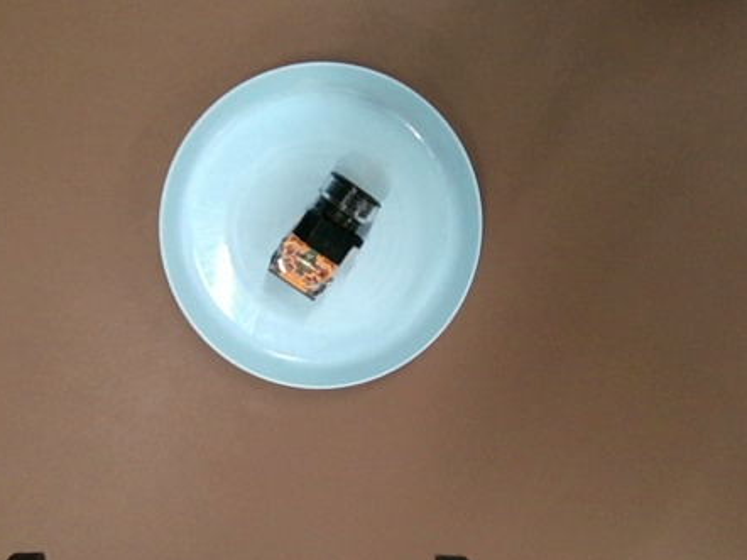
> What does the plate measure across? (in centimeters) Round it. Just the number.
19
> Could you estimate how far the plate is from the camera? (in centimeters) Round it. Just the number.
38
